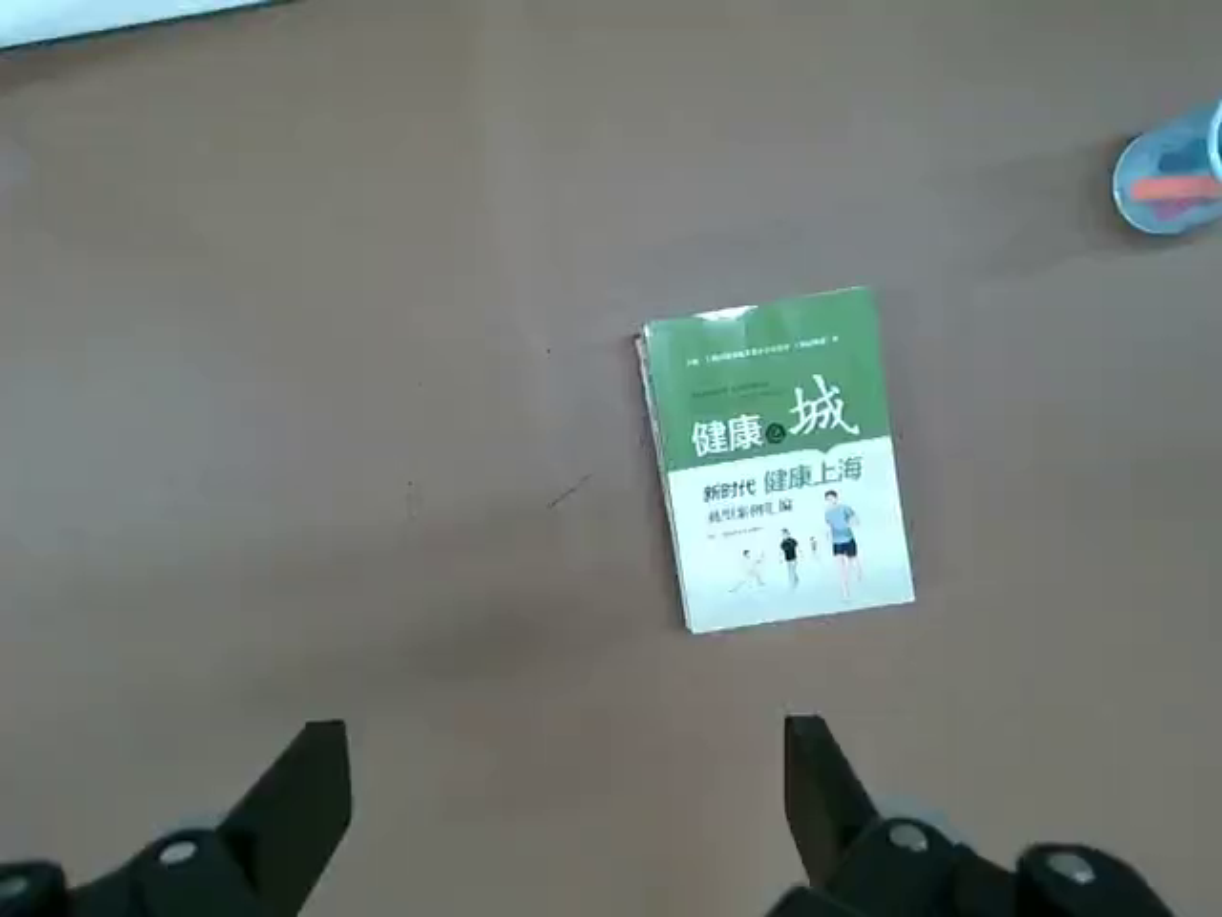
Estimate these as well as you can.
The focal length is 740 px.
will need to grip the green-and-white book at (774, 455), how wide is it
17.8cm

